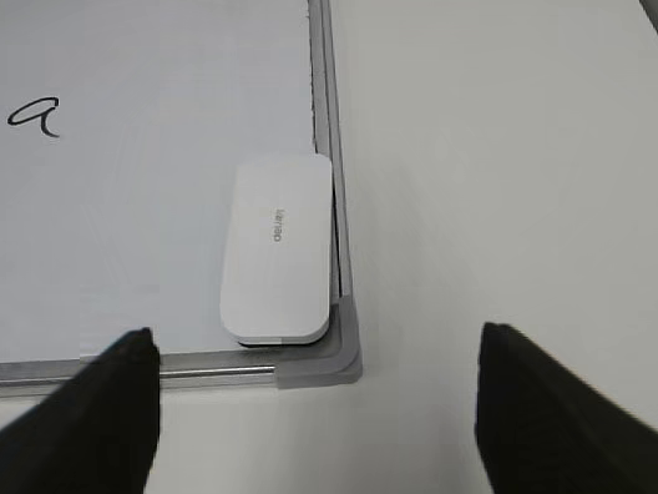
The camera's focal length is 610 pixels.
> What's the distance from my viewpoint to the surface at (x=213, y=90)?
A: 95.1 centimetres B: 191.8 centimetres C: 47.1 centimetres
C
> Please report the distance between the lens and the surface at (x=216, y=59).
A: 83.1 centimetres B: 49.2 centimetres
B
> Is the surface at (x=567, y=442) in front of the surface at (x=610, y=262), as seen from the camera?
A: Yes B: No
A
